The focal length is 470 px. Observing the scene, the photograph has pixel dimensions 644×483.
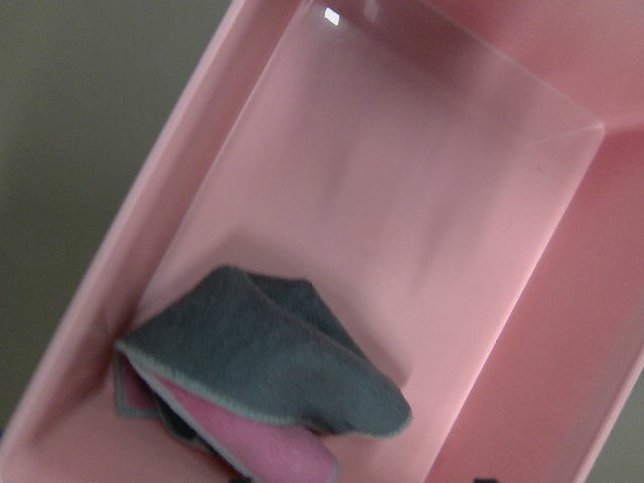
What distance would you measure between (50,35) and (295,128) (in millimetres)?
150

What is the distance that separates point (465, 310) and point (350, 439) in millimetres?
115

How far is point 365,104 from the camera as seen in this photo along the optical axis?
0.968 ft

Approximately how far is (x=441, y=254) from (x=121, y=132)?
8.45 inches

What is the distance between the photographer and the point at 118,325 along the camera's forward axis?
25.0 cm

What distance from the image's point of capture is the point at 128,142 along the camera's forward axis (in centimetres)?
27.8

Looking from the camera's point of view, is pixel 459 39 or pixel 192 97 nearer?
pixel 192 97

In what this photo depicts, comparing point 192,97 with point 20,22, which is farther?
point 20,22

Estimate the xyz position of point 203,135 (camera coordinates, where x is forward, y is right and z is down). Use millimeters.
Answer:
(233, -60, -52)

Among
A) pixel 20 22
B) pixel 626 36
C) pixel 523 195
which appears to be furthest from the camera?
pixel 523 195

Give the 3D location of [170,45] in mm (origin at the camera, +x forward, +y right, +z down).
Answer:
(278, -91, -116)

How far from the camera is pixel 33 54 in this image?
0.27 m

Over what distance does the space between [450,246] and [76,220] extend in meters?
0.23

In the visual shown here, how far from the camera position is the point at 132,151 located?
0.28m

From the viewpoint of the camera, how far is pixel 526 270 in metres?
0.32

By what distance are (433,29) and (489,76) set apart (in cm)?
4.8

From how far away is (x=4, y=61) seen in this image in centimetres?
26.6

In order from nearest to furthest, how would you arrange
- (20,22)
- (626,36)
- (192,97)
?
(192,97), (626,36), (20,22)

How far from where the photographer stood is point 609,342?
25.2cm

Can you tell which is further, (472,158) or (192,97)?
(472,158)

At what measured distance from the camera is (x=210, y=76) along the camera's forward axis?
0.636 feet

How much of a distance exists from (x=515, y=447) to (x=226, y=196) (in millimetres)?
227

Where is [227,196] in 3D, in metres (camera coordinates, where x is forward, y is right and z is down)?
(0.287, -0.059, -0.027)
